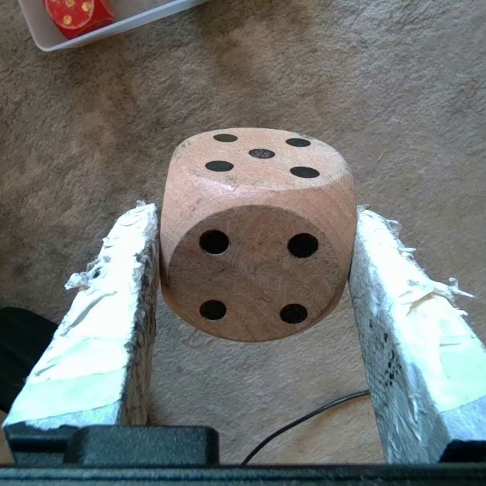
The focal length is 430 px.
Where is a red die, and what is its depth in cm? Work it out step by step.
Pixel: (74, 22)
Opposite edges: (52, 19), (113, 19)
Apparent size = 113 - 52 = 61 px
Actual size ≈ 5.6 cm
Distance = focal length × actual size / apparent size = 430 × 5.6 / 61 = 39.5 cm
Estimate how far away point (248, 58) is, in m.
0.459
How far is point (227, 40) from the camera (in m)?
0.454
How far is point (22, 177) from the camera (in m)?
0.501
